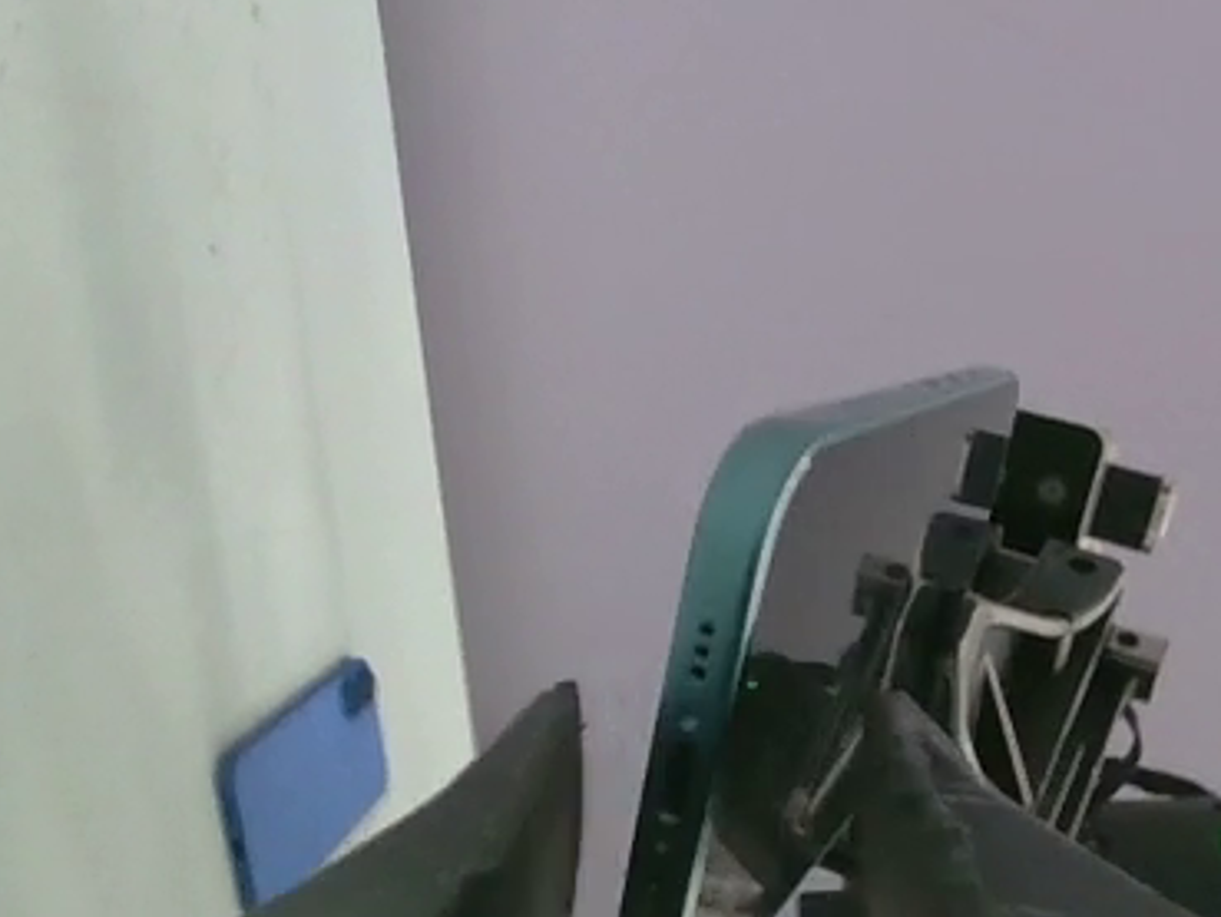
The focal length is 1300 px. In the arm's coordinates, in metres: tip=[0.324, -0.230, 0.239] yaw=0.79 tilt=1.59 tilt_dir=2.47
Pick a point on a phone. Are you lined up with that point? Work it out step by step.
Phone: pixel (828, 491)
Spot straight below the gripper: (717, 713)
Offset right in the picture ≈ -0.020 m (measured parallel to the ground, though from here the point appears right of the landing spot)
Offset up in the picture ≈ 0.012 m
Picture right, in the arm's axes = (cos(yaw), sin(yaw)) = (cos(0.79), sin(0.79)) = (0.704, 0.710)
Picture up, in the arm's axes = (-sin(yaw), cos(yaw)) = (-0.710, 0.704)
Move = offset right × picture right + offset up × picture up = -0.020 × (0.704, 0.710) + 0.012 × (-0.710, 0.704) = (-0.023, -0.006) m
New position = tip + move = (0.324, -0.230) + (-0.023, -0.006) = (0.301, -0.236) m
Length of the move = √((-0.023)² + (-0.006)²) = 0.024 m
Lined up (within 0.02 m)? 0.024 ≥ 0.02, so no
